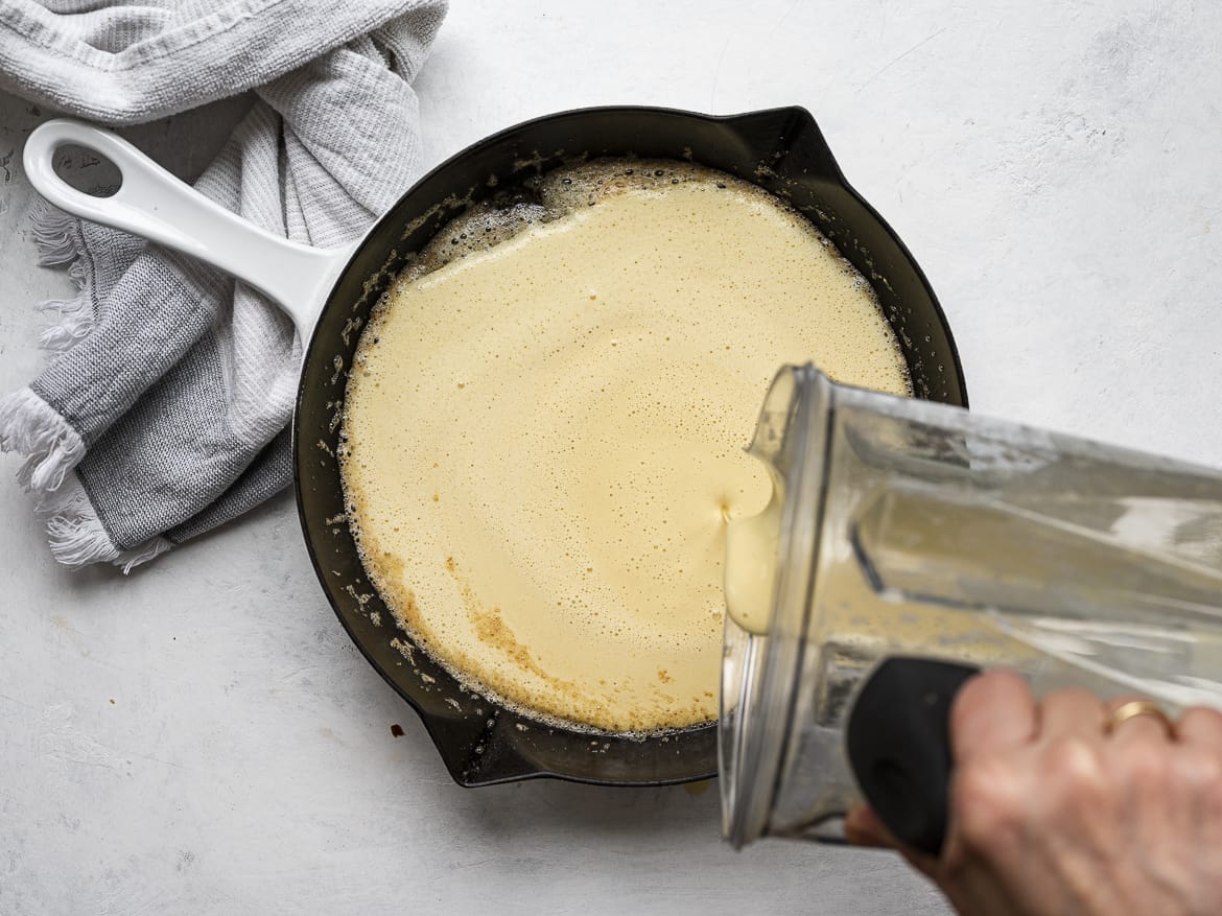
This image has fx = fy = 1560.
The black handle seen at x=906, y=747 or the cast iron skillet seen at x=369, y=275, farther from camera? The cast iron skillet is farther.
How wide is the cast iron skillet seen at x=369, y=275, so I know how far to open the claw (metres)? I'd put it at 0.271 m.
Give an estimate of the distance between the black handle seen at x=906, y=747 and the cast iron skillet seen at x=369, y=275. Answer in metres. They're about 0.345 m apart.
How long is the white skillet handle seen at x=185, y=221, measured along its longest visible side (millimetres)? Around 141 mm, longest side.
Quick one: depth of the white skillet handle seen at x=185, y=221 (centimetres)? The camera is 65.3 cm from the white skillet handle seen at x=185, y=221.
